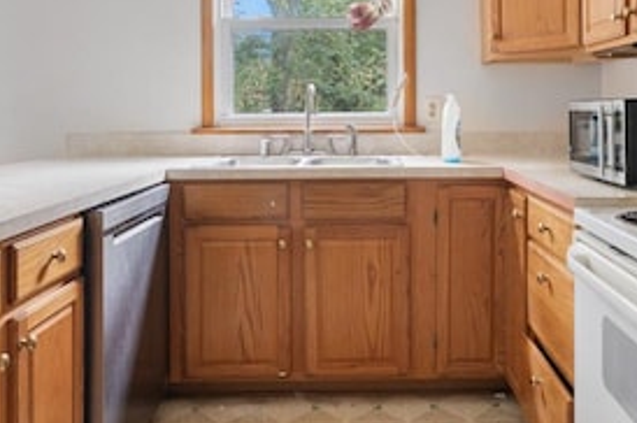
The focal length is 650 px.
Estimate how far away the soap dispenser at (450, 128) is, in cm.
266.4
